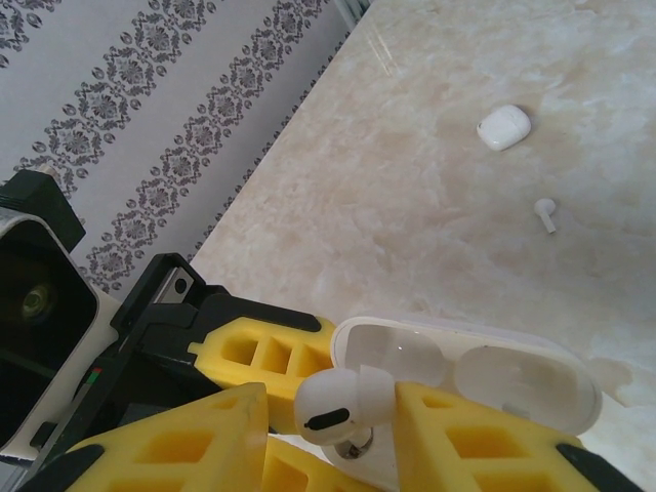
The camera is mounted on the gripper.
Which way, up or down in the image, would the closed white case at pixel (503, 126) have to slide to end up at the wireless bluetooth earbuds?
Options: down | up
down
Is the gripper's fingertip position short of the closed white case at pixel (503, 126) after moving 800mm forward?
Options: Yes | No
No
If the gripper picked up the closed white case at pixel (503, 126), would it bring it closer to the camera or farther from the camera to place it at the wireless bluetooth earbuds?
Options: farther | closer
closer
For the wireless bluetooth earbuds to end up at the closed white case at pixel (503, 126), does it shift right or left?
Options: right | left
right
